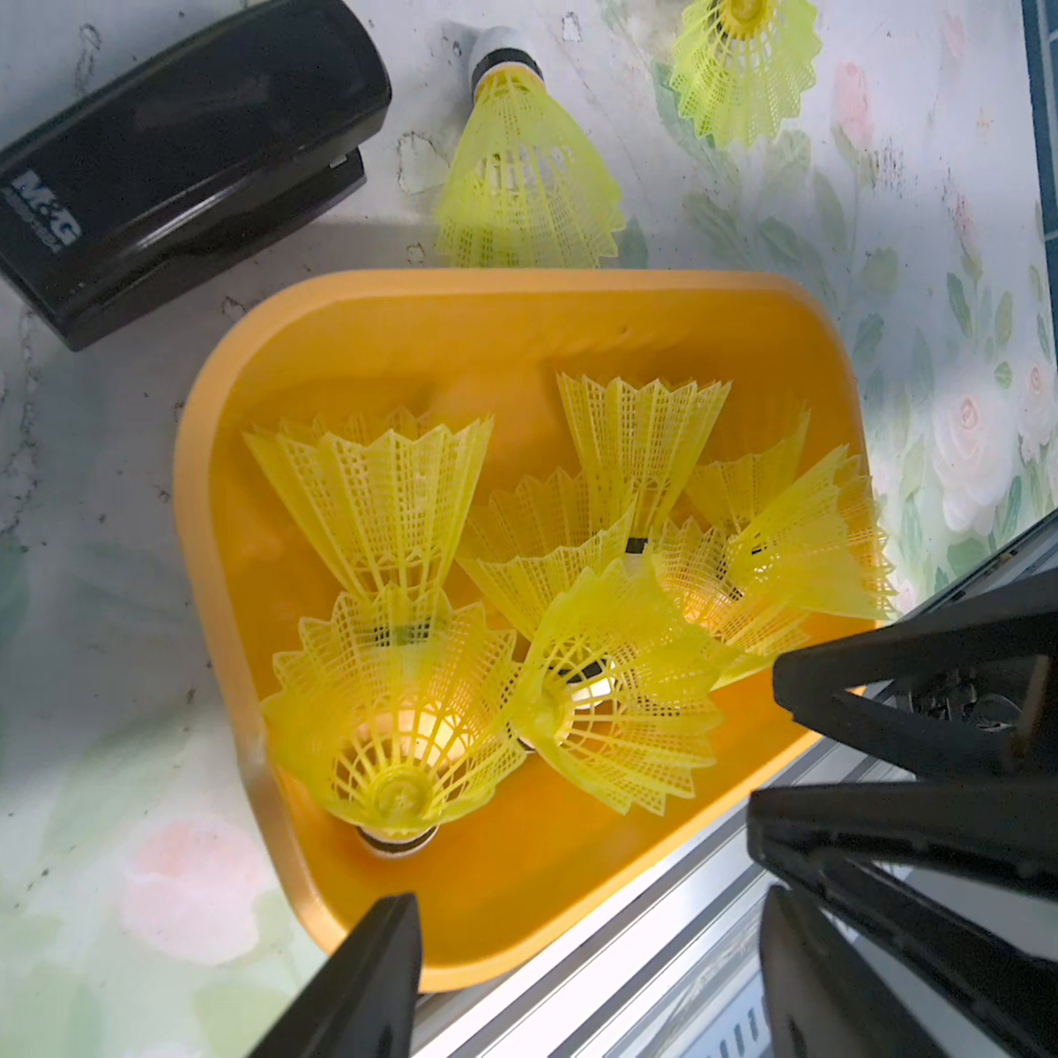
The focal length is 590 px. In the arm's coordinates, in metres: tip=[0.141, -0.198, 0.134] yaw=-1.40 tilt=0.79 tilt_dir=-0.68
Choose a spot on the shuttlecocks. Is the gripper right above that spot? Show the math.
Shuttlecocks: pixel (394, 759)
Where the gripper would land: (416, 773)
Error right in the image ~ -0.005 m
Error up in the image ~ 0.004 m
Image right, in the arm's axes = (cos(yaw), sin(yaw)) = (cos(-1.40), sin(-1.40)) = (0.170, -0.985)
Image up, in the arm's axes = (-sin(yaw), cos(yaw)) = (0.985, 0.170)
Move = error right * image right + error up * image up = -0.005 * (0.170, -0.985) + 0.004 * (0.985, 0.170) = (0.003, 0.006) m
Target = tip + move = (0.141, -0.198) + (0.003, 0.006) = (0.144, -0.192) m
Length of the move = sqrt(0.003**2 + 0.006**2) = 0.007 m
Lined up (within 0.02 m)? 0.007 < 0.02, so yes
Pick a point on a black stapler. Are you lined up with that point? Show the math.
Black stapler: pixel (176, 154)
Where the gripper would land: (416, 773)
Error right in the image ~ -0.053 m
Error up in the image ~ 0.140 m
Image right, in the arm's axes = (cos(yaw), sin(yaw)) = (cos(-1.40), sin(-1.40)) = (0.170, -0.985)
Image up, in the arm's axes = (-sin(yaw), cos(yaw)) = (0.985, 0.170)
Move = error right * image right + error up * image up = -0.053 * (0.170, -0.985) + 0.140 * (0.985, 0.170) = (0.129, 0.076) m
Target = tip + move = (0.141, -0.198) + (0.129, 0.076) = (0.270, -0.122) m
Length of the move = sqrt(0.129**2 + 0.076**2) = 0.150 m
Lined up (within 0.02 m)? 0.150 >= 0.02, so no
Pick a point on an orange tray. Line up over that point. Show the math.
Orange tray: pixel (493, 294)
Where the gripper would land: (416, 773)
Error right in the image ~ 0.012 m
Error up in the image ~ 0.116 m
Image right, in the arm's axes = (cos(yaw), sin(yaw)) = (cos(-1.40), sin(-1.40)) = (0.170, -0.985)
Image up, in the arm's axes = (-sin(yaw), cos(yaw)) = (0.985, 0.170)
Move = error right * image right + error up * image up = 0.012 * (0.170, -0.985) + 0.116 * (0.985, 0.170) = (0.116, 0.008) m
Target = tip + move = (0.141, -0.198) + (0.116, 0.008) = (0.257, -0.190) m
Length of the move = sqrt(0.116**2 + 0.008**2) = 0.116 m
Already lined up (within 0.02 m)? 0.116 >= 0.02, so no
